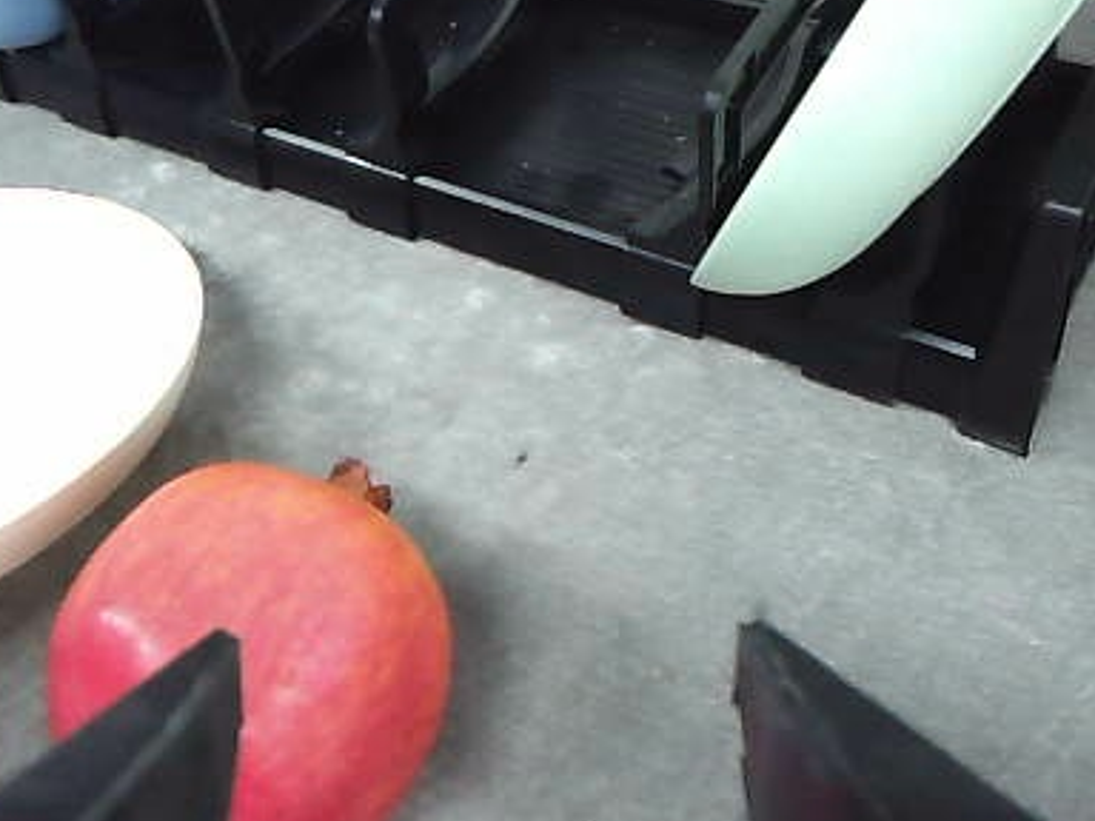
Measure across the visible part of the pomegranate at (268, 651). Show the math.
Physical span ≈ 7.3 cm
Opposite edges: (121, 525), (413, 777)
Span in the image = sqrt((413 - 121)^2 + (777 - 525)^2) = 386 px
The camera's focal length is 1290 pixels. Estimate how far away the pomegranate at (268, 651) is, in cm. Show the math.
Distance from the camera = focal length * physical span / span in the image = 1290 * 7.3 / 386 = 24.4 cm
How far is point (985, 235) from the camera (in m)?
0.31
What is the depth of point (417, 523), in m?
0.32
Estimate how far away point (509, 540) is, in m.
0.31
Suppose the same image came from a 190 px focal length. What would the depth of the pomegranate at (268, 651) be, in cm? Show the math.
Distance from the camera = focal length * physical span / span in the image = 190 * 7.3 / 386 = 3.6 cm
